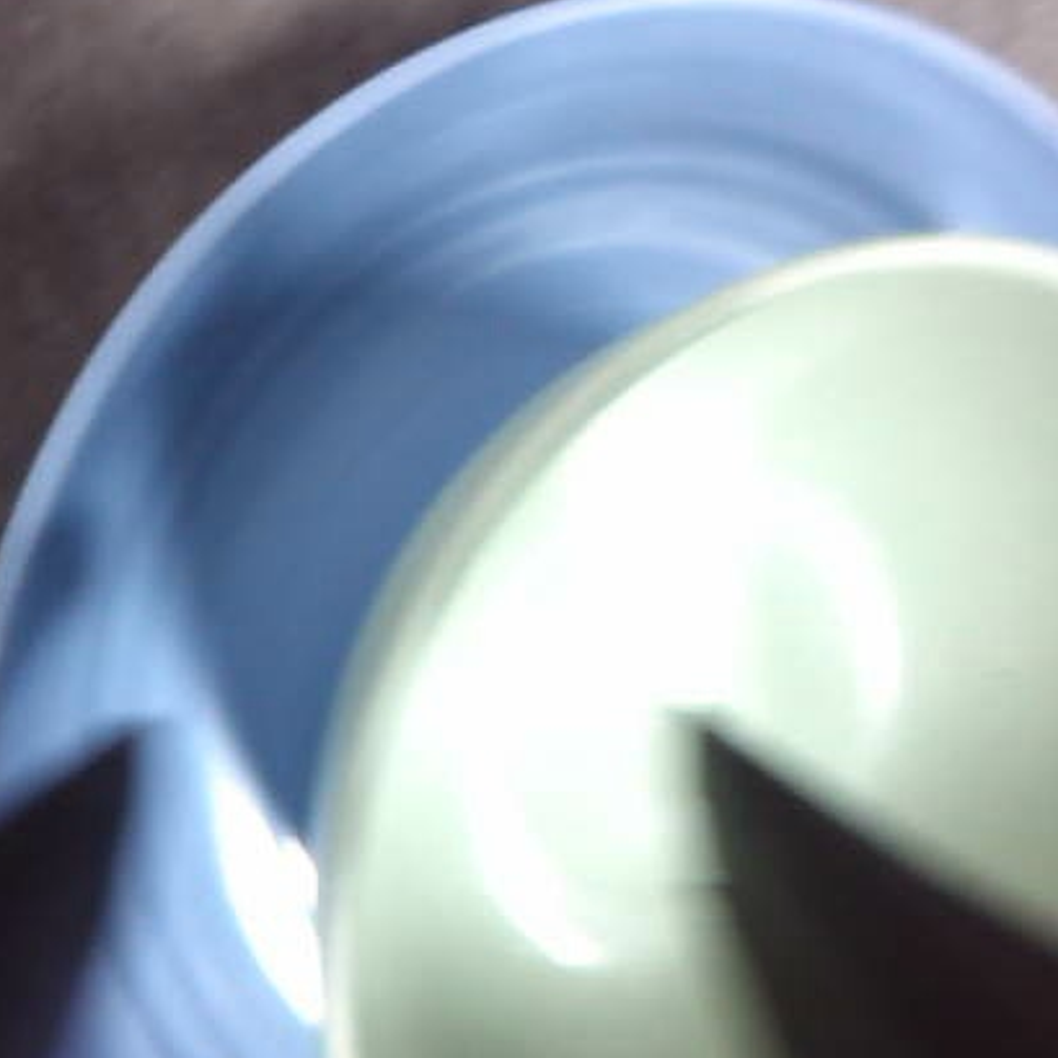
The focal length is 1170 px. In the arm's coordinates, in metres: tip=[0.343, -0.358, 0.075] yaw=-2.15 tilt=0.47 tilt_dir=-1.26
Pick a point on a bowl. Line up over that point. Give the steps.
Bowl: pixel (867, 619)
Spot straight below the gripper: (407, 727)
Error right in the picture ≈ 0.080 m
Error up in the picture ≈ 0.006 m
Picture right, in the arm's axes = (cos(yaw), sin(yaw)) = (cos(-2.15), sin(-2.15)) = (-0.547, -0.837)
Picture up, in the arm's axes = (-sin(yaw), cos(yaw)) = (0.837, -0.547)
Move = error right * picture right + error up * picture up = 0.080 * (-0.547, -0.837) + 0.006 * (0.837, -0.547) = (-0.039, -0.070) m
New position = tip + move = (0.343, -0.358) + (-0.039, -0.070) = (0.304, -0.428) m
Length of the move = sqrt((-0.039)^2 + (-0.070)^2) = 0.080 m
Lined up to begin with (within 0.02 m)? 0.080 >= 0.02, so no
